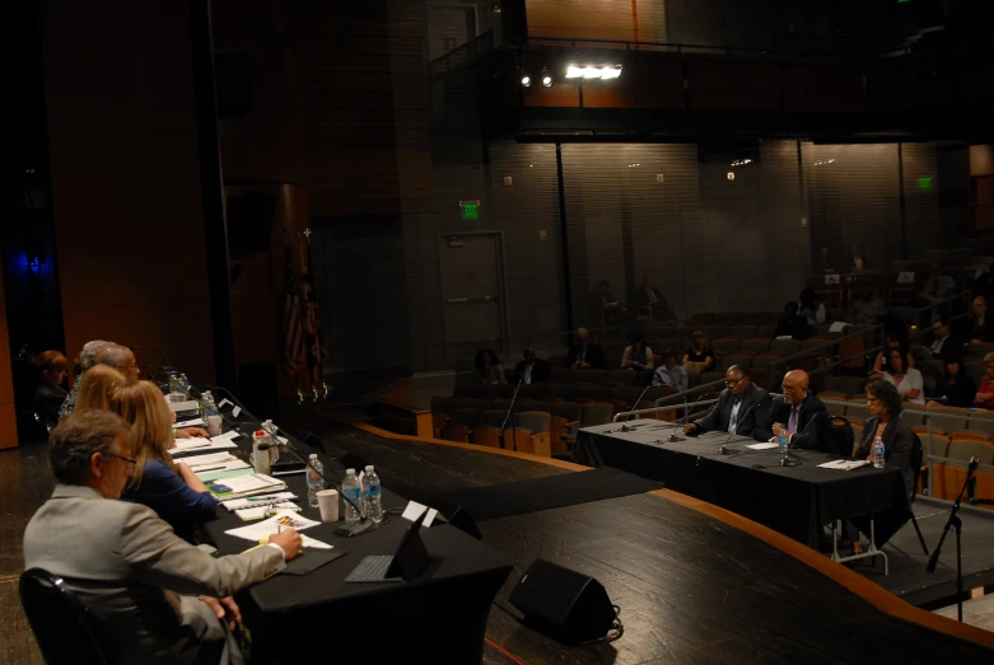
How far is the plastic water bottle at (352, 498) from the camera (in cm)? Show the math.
Edge pixels: (351, 468), (351, 522)
Physical size ≈ 18.4 cm
Size in pixels = 522 − 468 = 54 px
Focal length ≈ 940 px
Depth = focal length × physical size / size in pixels = 940 × 18.4 / 54 = 320.3 cm
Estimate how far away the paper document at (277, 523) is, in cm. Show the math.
Edge pixels: (224, 531), (320, 523)
Physical size ≈ 30.3 cm
Size in pixels = √((320 − 224)² + (531 − 523)²) = 96 px
Depth = focal length × physical size / size in pixels = 940 × 30.3 / 96 = 296.7 cm
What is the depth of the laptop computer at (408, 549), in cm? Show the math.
Edge pixels: (345, 579), (429, 512)
Physical size ≈ 27.3 cm
Size in pixels = √((429 − 345)² + (579 − 512)²) = 107 px
Depth = focal length × physical size / size in pixels = 940 × 27.3 / 107 = 239.8 cm
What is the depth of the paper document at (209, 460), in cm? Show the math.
Edge pixels: (176, 461), (230, 454)
Physical size ≈ 24.0 cm
Size in pixels = √((230 − 176)² + (461 − 454)²) = 54 px
Depth = focal length × physical size / size in pixels = 940 × 24.0 / 54 = 417.8 cm
